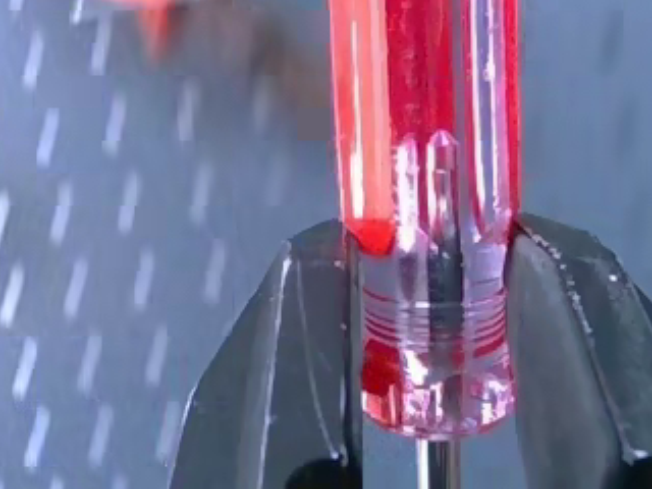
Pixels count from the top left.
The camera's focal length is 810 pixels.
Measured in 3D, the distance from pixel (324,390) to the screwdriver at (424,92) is 0.042 metres.
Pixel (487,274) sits 0.102 metres from the camera.
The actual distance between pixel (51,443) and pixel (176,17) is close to 0.131 metres.
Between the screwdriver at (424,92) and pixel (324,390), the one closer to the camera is pixel (324,390).
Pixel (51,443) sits 0.246 metres from the camera.
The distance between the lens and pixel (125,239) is 0.223 metres.
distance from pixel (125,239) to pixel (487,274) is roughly 0.142 metres
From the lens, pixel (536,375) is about 0.087 metres away.
